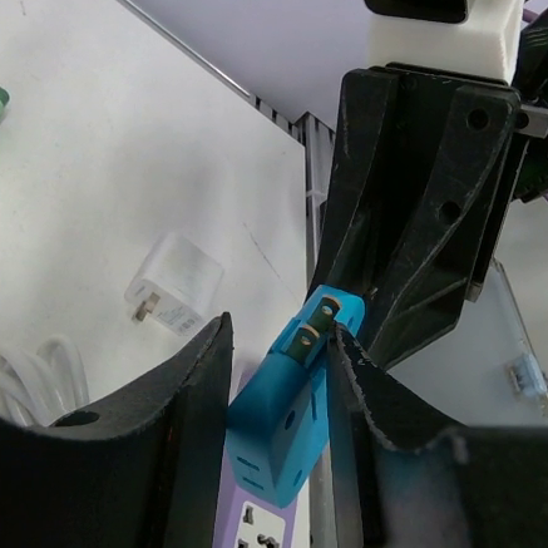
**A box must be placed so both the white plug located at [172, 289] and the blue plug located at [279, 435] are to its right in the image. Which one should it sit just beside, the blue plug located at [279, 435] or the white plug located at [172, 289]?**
The white plug.

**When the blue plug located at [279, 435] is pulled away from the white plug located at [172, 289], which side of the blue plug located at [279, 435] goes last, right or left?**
Left.

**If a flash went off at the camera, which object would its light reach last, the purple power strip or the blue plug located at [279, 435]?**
The purple power strip.

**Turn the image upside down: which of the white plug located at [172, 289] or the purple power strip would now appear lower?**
The white plug.

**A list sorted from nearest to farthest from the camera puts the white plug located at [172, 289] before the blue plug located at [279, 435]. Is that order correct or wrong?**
Wrong.

